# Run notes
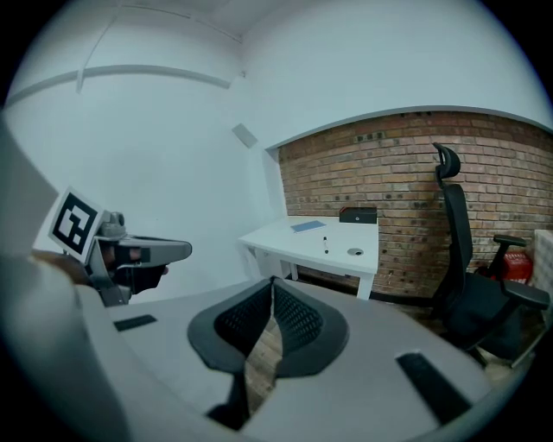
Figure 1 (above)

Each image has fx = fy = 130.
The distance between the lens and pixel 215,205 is 93.2 cm.
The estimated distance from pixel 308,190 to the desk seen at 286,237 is 53.8 cm.
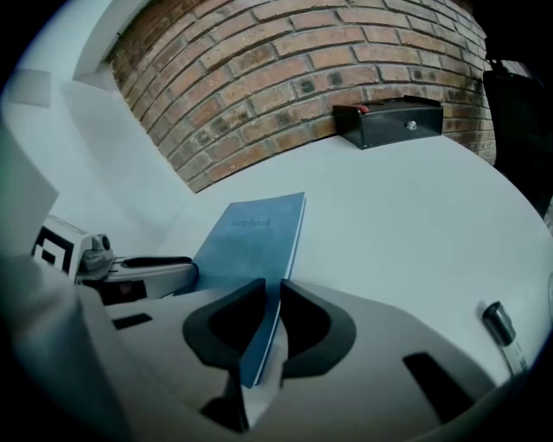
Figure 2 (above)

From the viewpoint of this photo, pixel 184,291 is 14.0 cm away.
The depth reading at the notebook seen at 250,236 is 15.9 cm.
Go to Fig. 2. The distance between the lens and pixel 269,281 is 12.2 cm.
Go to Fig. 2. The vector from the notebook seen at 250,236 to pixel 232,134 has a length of 32.6 cm.
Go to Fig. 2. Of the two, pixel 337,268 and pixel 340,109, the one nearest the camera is pixel 337,268.
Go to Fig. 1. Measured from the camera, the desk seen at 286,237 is 75.9 cm away.
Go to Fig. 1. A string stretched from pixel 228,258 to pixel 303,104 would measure 130.6 cm.
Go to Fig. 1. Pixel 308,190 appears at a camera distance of 109.8 cm.
